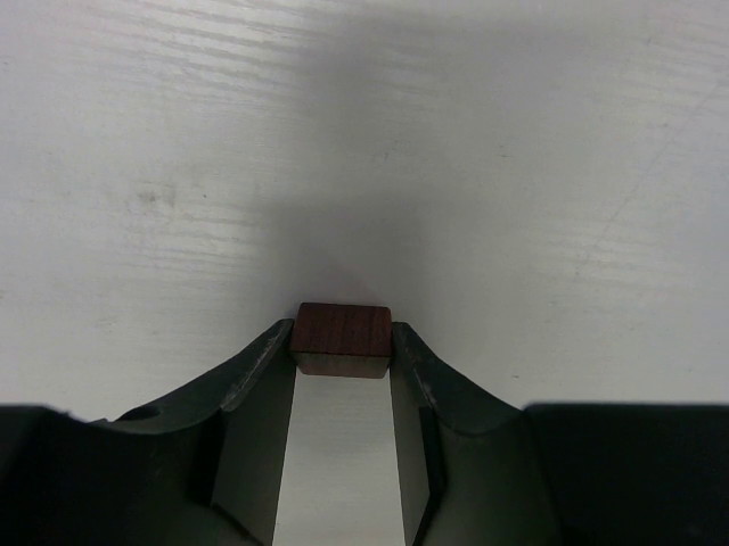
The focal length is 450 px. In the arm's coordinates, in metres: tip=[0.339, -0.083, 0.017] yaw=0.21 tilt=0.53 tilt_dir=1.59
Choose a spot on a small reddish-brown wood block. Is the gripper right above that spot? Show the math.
Small reddish-brown wood block: pixel (341, 337)
Going straight down, the gripper lands at: (343, 330)
Gap right in the picture ≈ -0.003 m
Gap up in the picture ≈ 0.007 m
Picture right, in the arm's axes = (cos(yaw), sin(yaw)) = (cos(0.21), sin(0.21)) = (0.978, 0.208)
Picture up, in the arm's axes = (-sin(yaw), cos(yaw)) = (-0.208, 0.978)
Move = gap right × picture right + gap up × picture up = -0.003 × (0.978, 0.208) + 0.007 × (-0.208, 0.978) = (-0.004, 0.006) m
Goal = tip + move = (0.339, -0.083) + (-0.004, 0.006) = (0.335, -0.077) m
Length of the move = √((-0.004)² + 0.006²) = 0.007 m
Lined up (within 0.02 m)? 0.007 < 0.02, so yes
